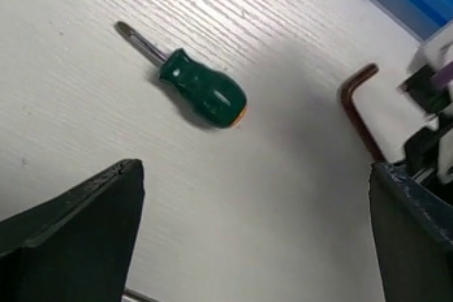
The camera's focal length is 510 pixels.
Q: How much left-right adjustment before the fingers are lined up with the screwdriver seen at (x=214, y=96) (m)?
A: left: 0.033 m
